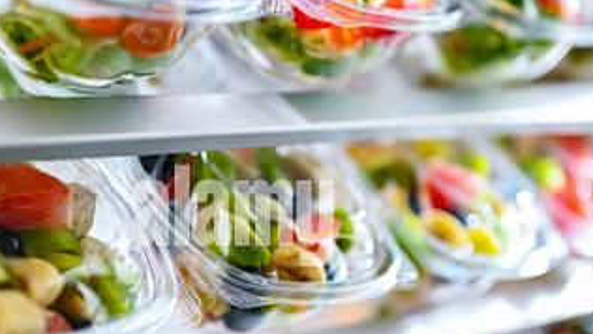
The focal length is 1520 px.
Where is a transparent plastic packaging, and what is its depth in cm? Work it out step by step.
Location: (267, 231)
Endpoints: (124, 186), (413, 269)
Size in the image = sqrt((413 - 124)**2 + (269 - 186)**2) = 301 px
True size ~ 14.9 cm
Distance from the camera = focal length * true size / size in the image = 1520 * 14.9 / 301 = 75.2 cm
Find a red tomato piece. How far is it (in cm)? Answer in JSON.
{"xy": [21, 197], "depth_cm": 66.9}
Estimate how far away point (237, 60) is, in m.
0.803
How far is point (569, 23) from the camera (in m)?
0.845
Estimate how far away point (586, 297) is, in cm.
94.9
